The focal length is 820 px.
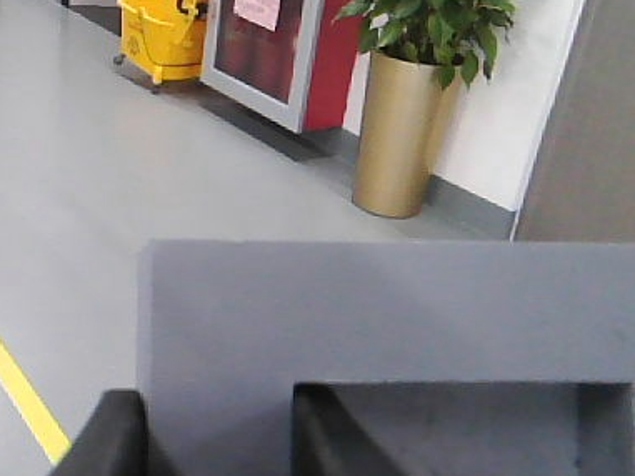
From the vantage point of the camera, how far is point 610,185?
2569 millimetres

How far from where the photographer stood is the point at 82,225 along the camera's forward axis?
7.942 feet

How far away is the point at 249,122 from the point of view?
3558 mm

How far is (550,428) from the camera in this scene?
0.143 metres

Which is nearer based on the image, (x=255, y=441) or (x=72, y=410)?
(x=255, y=441)

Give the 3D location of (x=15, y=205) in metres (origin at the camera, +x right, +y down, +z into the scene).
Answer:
(-0.926, -0.100, 2.456)

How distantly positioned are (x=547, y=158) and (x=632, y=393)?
2.646 metres

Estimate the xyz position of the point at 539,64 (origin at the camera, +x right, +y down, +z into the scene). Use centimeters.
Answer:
(67.3, -53.5, 264.4)

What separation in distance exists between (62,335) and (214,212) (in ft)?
2.886

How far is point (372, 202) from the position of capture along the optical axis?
9.463ft

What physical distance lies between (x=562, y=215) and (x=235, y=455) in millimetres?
2690

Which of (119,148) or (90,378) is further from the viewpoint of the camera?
(119,148)

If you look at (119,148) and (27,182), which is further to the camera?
(119,148)

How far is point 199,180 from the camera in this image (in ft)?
9.477

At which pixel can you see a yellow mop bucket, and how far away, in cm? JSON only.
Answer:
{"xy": [160, 37], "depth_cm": 361.0}

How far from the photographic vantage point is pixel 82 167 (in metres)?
2.816

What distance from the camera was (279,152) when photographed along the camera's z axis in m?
3.296

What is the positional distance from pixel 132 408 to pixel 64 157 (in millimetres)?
2906

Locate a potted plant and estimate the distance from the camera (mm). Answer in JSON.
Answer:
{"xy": [419, 40], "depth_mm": 2640}
